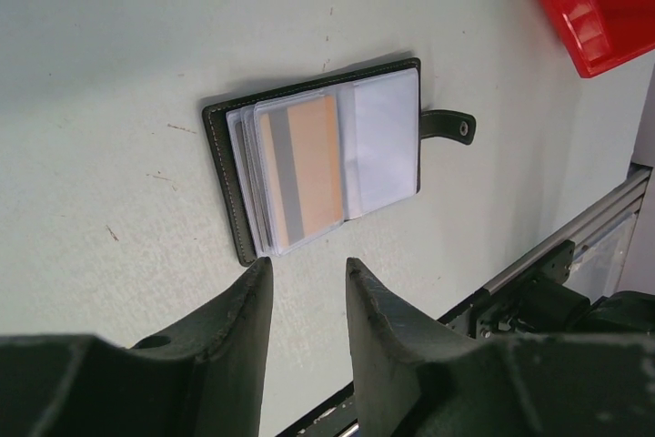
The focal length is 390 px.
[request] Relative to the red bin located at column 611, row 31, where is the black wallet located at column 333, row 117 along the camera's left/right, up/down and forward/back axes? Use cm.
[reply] 24.7 left, then 10.0 down, then 9.3 back
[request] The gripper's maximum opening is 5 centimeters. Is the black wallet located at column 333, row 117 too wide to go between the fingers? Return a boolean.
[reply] True
